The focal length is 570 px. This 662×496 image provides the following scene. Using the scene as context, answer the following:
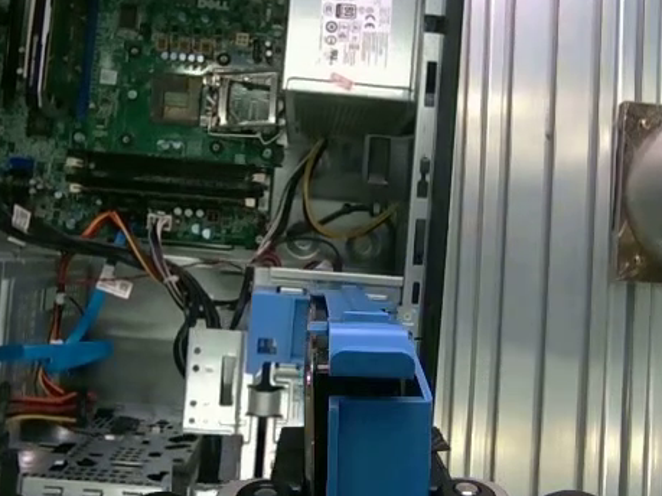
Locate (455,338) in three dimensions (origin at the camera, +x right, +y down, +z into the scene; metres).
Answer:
(0.108, 0.079, 0.505)

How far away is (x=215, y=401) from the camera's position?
1.075 ft

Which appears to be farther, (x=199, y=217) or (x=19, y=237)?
(x=199, y=217)

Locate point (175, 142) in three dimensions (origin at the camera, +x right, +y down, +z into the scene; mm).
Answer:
(-129, -88, 470)

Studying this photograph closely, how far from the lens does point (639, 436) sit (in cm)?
51.0

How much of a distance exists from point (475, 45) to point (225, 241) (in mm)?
280

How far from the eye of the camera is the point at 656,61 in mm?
515

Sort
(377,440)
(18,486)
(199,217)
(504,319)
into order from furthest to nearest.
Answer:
(504,319) > (199,217) > (18,486) > (377,440)

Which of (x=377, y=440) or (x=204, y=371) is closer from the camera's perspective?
(x=377, y=440)

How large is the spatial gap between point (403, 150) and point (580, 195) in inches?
9.75

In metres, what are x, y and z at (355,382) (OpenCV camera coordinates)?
(0.005, 0.028, 0.119)

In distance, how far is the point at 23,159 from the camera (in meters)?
0.46

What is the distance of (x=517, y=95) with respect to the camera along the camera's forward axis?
0.51 metres

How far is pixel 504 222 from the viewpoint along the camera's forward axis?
0.51m

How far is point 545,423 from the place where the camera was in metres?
0.51

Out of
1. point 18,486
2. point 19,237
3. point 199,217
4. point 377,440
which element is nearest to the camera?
point 377,440

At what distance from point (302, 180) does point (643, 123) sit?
0.30 metres

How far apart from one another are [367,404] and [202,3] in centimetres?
44.3

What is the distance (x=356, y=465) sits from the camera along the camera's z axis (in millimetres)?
116

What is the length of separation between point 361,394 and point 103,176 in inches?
15.71

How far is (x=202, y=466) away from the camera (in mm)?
342

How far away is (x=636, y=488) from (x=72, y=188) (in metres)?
0.54

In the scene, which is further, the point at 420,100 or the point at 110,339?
the point at 110,339
